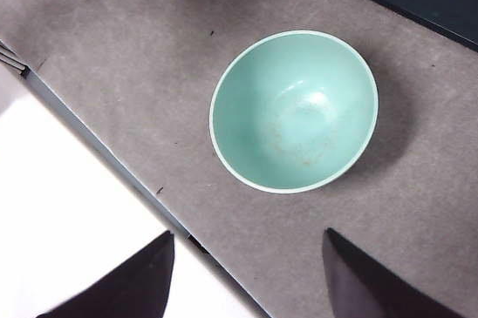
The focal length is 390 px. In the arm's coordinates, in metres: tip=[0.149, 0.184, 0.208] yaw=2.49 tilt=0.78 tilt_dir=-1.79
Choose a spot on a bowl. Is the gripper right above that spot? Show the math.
Bowl: at (294, 111)
Spot straight below the gripper: (344, 264)
Gap right in the image ≈ -0.030 m
Gap up in the image ≈ 0.124 m
Image right, in the arm's axes = (cos(yaw), sin(yaw)) = (cos(2.49), sin(2.49)) = (-0.795, 0.606)
Image up, in the arm's axes = (-sin(yaw), cos(yaw)) = (-0.606, -0.795)
Move = gap right × image right + gap up × image up = -0.030 × (-0.795, 0.606) + 0.124 × (-0.606, -0.795) = (-0.051, -0.117) m
Goal = tip + move = (0.149, 0.184) + (-0.051, -0.117) = (0.098, 0.067) m
Distance to move = √((-0.051)² + (-0.117)²) = 0.128 m
Lined up (within 0.02 m)? 0.128 ≥ 0.02, so no
